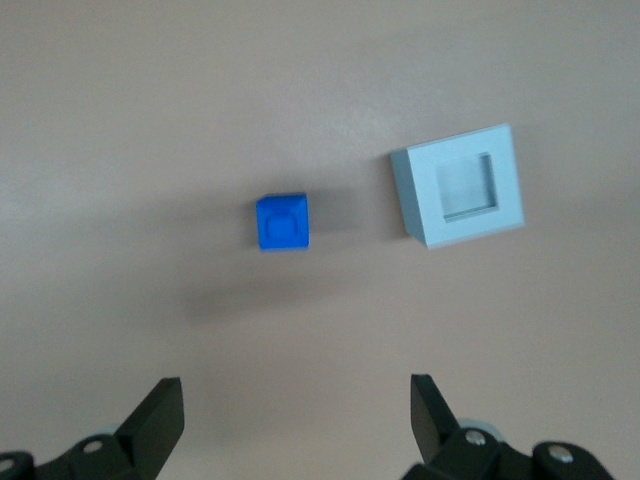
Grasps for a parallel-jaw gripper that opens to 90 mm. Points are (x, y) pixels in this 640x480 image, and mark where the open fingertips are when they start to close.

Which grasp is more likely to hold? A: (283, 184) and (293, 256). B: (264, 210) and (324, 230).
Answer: A

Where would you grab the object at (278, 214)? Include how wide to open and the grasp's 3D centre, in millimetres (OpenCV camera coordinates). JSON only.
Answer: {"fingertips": [[250, 224], [319, 217]], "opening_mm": 65, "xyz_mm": [-37, -18, 360]}

